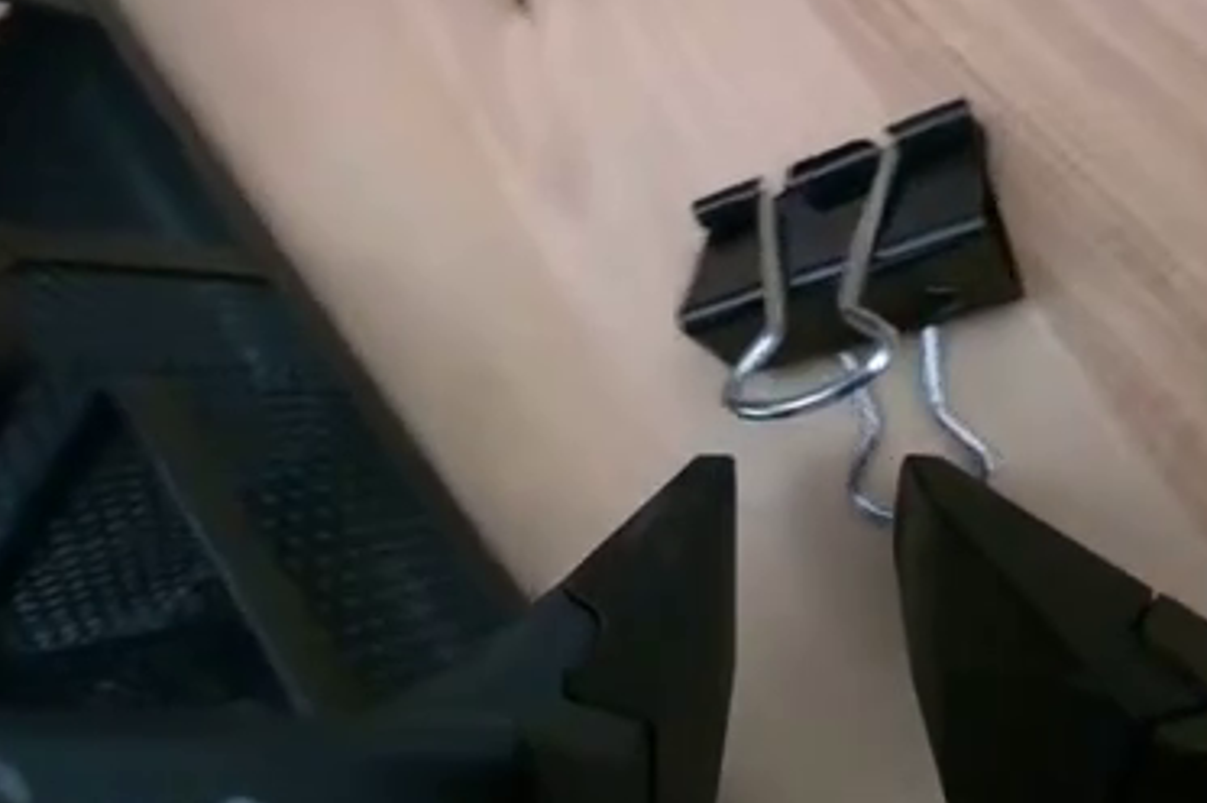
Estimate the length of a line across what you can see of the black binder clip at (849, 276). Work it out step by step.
Real size ≈ 2.4 cm
Endpoints: (805, 161), (886, 369)
Apparent size = √((886 − 805)² + (369 − 161)²) = 223 px
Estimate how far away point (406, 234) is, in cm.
14.8
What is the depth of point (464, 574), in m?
0.131
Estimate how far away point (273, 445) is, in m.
0.131
